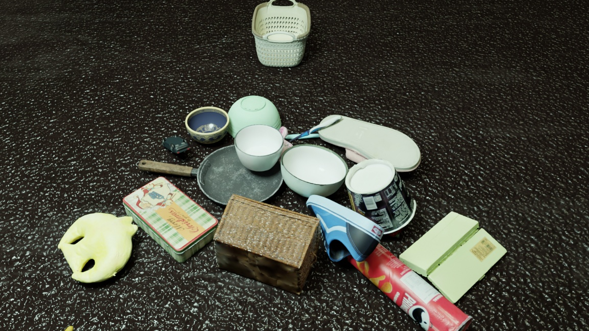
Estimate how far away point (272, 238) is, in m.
0.86
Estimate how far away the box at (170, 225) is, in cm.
101.8
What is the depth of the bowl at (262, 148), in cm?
110.6
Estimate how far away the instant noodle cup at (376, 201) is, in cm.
98.6
